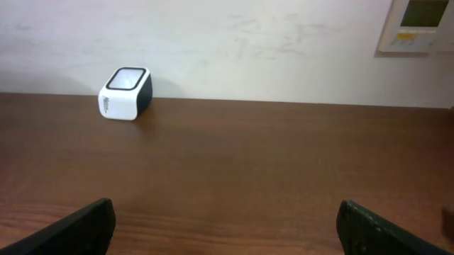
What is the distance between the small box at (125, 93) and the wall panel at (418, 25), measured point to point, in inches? 26.0 in
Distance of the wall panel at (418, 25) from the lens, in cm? 50.3 cm
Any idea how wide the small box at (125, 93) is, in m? 0.119 m
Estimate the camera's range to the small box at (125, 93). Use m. 0.497 m
